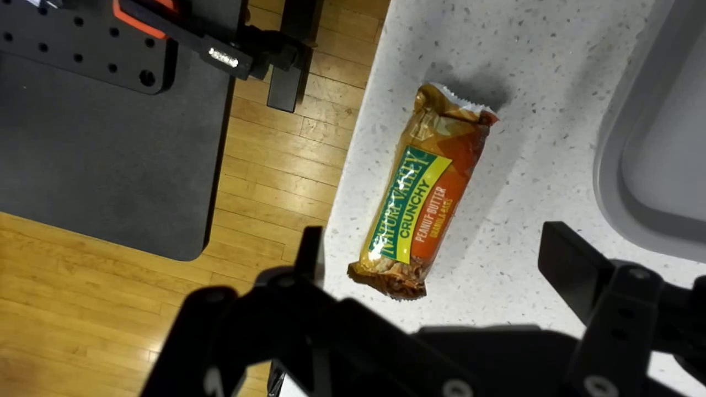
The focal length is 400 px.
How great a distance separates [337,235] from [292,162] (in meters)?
0.93

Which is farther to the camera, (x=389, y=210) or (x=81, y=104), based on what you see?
(x=81, y=104)

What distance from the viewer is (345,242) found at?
0.848ft

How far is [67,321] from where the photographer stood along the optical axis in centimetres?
144.5

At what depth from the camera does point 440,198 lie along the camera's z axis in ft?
0.71

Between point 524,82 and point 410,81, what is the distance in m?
0.06

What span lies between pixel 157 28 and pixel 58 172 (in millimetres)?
174

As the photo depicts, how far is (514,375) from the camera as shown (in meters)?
0.08

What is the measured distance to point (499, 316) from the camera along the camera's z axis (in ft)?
0.89

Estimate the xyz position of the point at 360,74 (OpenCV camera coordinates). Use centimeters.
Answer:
(0.9, -31.2, 104.8)

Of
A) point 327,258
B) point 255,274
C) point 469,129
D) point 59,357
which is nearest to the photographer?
point 469,129

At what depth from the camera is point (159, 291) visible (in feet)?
4.51

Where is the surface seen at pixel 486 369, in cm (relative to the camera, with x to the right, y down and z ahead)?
(2.7, 3.6, 8.3)

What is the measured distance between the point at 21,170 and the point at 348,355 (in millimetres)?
388

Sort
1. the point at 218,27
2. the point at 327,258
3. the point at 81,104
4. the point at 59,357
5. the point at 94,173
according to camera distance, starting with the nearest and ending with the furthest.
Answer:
the point at 327,258 < the point at 218,27 < the point at 81,104 < the point at 94,173 < the point at 59,357

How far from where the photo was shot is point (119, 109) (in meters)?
0.32

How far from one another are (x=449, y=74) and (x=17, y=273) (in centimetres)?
171.4

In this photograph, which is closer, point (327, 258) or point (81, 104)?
point (327, 258)

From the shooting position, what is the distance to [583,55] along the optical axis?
0.683 ft

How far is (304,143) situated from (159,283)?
0.72m

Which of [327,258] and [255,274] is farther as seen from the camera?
[255,274]

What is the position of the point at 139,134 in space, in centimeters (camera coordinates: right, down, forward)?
(-17.5, -4.8, 32.6)

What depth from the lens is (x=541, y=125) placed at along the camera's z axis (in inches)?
8.77
